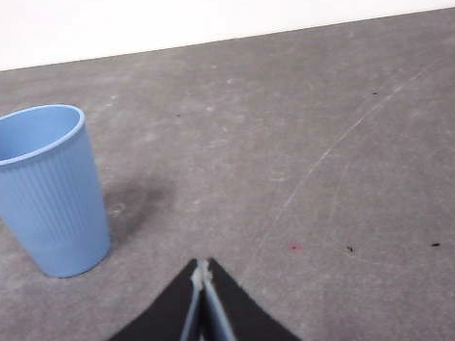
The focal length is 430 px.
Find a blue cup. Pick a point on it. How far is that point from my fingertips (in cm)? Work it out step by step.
Where the fingertips would meet: pixel (202, 269), depth ≈ 13.4 cm
Blue cup: pixel (29, 160), depth ≈ 25.4 cm
Forward = object depth - fingertip depth = 25.4 - 13.4 = 12.0 cm
Right of the fingertips ≈ -10.1 cm
Down from the fingertips ≈ -4.1 cm
Total distance = √(forward² + right² + down²) = √(12.0² + (-10.1)² + (-4.1)²) = 16.2 cm
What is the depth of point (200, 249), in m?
0.32
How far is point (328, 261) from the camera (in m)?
0.29
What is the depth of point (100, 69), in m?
0.72
